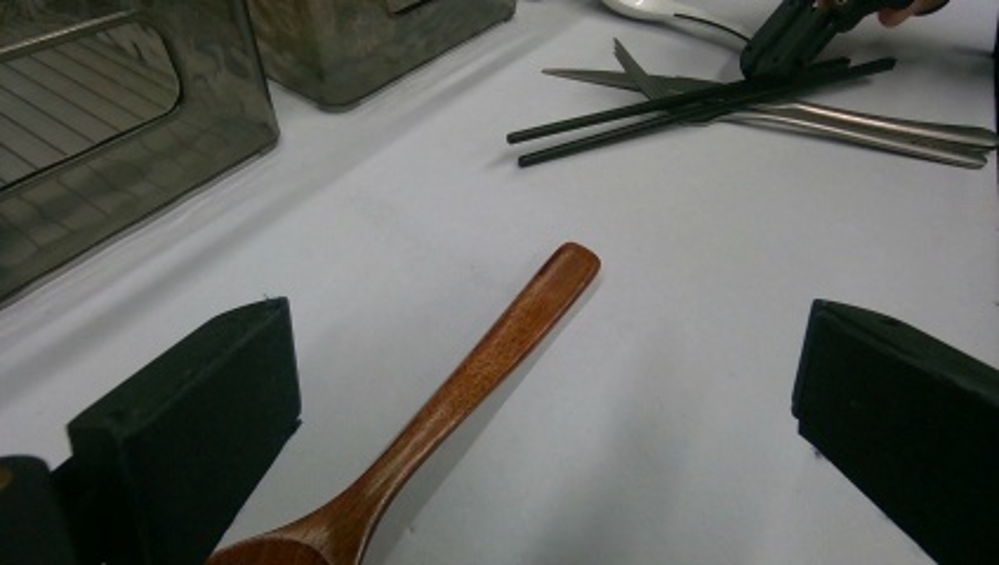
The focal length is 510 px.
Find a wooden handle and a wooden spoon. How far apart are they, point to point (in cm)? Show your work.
Wooden handle: at (566, 274), depth ≈ 16.9 cm
Wooden spoon: at (323, 540), depth ≈ 11.2 cm
Offset in the image plane ≈ 8.5 cm
Depth offset = 16.9 - 11.2 = 5.7 cm
Distance = sqrt(offset in the image plane^2 + depth offset^2) = sqrt(8.5^2 + 5.7^2) = 10.2 cm
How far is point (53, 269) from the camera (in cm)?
15.5
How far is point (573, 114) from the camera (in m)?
0.244
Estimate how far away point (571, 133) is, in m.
0.233
